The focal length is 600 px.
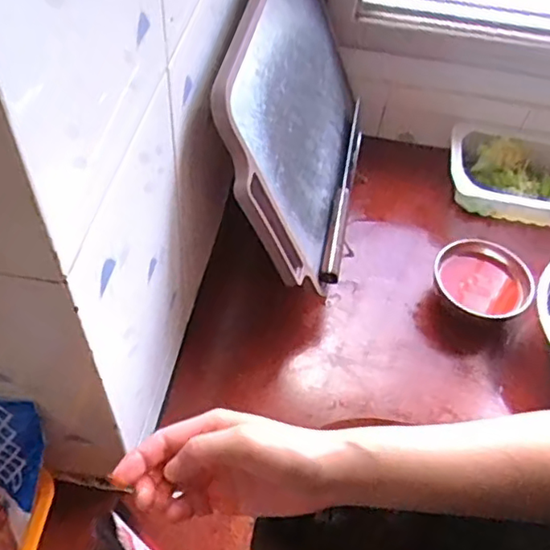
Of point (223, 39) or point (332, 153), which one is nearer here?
point (223, 39)

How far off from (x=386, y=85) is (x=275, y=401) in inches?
19.06

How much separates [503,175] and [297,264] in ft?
1.39

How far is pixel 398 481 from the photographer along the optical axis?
15.18 inches

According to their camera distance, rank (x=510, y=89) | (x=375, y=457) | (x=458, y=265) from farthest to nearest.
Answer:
(x=510, y=89) > (x=458, y=265) > (x=375, y=457)

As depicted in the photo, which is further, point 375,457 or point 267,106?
point 267,106

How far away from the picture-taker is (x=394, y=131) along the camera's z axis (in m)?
0.94

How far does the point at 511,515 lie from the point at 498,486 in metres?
0.03

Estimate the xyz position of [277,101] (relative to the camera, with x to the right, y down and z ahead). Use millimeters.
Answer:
(1, -174, 611)

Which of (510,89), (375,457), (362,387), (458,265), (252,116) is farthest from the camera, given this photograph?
(510,89)

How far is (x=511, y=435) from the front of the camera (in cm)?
40.2

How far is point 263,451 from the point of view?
14.03 inches

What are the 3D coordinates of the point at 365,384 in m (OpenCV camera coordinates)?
(0.102, 0.124, 0.678)

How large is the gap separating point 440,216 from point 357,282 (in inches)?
7.70

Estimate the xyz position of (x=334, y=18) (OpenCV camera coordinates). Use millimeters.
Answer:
(78, -341, 813)

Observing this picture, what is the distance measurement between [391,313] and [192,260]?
0.902ft

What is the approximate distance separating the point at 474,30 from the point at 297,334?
1.487 ft

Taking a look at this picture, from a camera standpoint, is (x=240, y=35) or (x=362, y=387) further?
(x=362, y=387)

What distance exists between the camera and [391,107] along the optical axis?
0.90 m

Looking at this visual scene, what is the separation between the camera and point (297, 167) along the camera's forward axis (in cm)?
64.6

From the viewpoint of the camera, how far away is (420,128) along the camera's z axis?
92.6 cm

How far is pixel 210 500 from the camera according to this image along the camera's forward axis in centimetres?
39.6

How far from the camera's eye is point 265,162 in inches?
22.47
